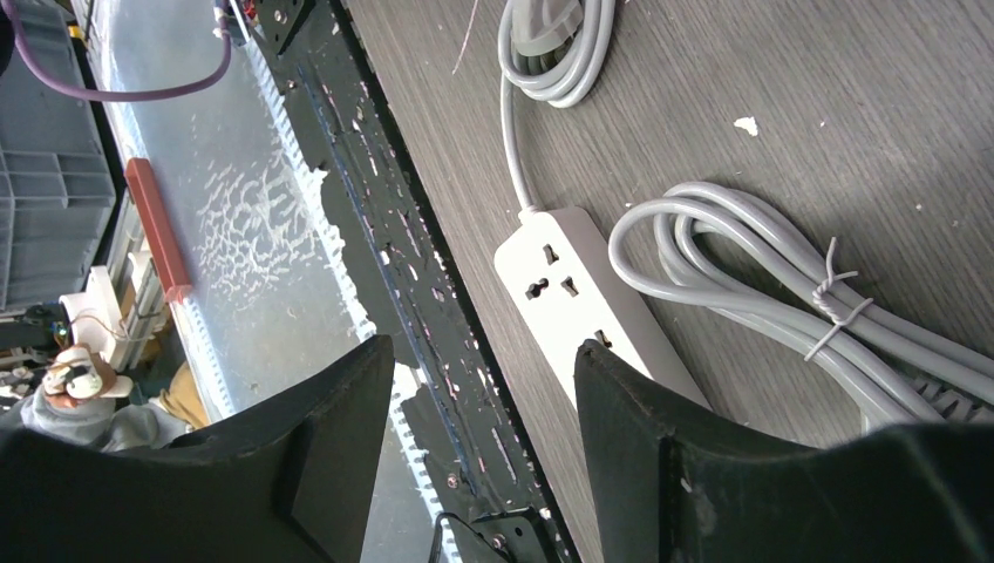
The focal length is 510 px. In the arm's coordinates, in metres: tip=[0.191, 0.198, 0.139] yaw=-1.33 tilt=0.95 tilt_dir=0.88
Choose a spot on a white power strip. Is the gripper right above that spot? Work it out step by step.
White power strip: pixel (578, 304)
Going straight down, the gripper lands at: (655, 289)
Error right in the picture ≈ -0.026 m
Error up in the picture ≈ -0.006 m
Picture right, in the arm's axes = (cos(yaw), sin(yaw)) = (cos(-1.33), sin(-1.33)) = (0.238, -0.971)
Picture up, in the arm's axes = (-sin(yaw), cos(yaw)) = (0.971, 0.238)
Move = error right × picture right + error up × picture up = -0.026 × (0.238, -0.971) + (-0.006) × (0.971, 0.238) = (-0.012, 0.024) m
Target = tip + move = (0.191, 0.198) + (-0.012, 0.024) = (0.179, 0.222) m
Distance to move = √((-0.012)² + 0.024²) = 0.027 m
Lined up (within 0.02 m)? 0.027 ≥ 0.02, so no
